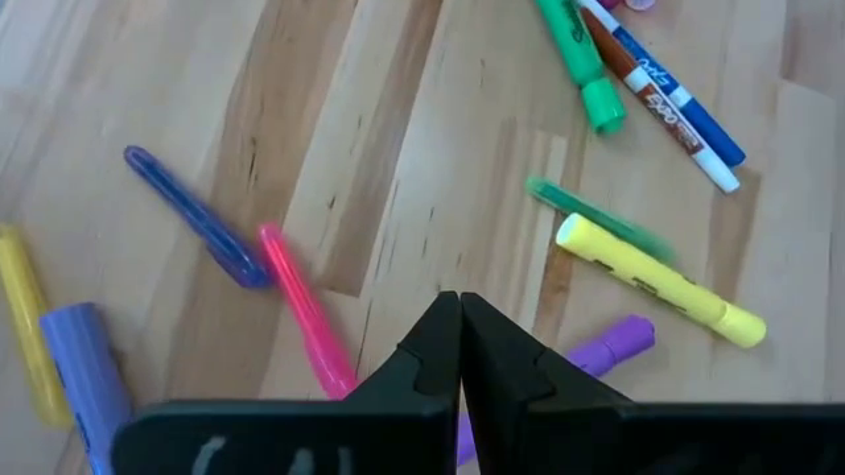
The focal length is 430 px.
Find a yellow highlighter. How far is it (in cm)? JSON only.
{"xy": [24, 297], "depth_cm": 17.7}
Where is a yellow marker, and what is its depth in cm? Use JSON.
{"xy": [585, 239], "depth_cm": 21.0}
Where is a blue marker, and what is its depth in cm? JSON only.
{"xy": [230, 251], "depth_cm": 18.9}
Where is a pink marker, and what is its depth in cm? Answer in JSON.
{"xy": [324, 348], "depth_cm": 18.9}
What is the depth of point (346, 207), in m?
0.209
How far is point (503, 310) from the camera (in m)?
0.213
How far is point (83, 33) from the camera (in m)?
0.201
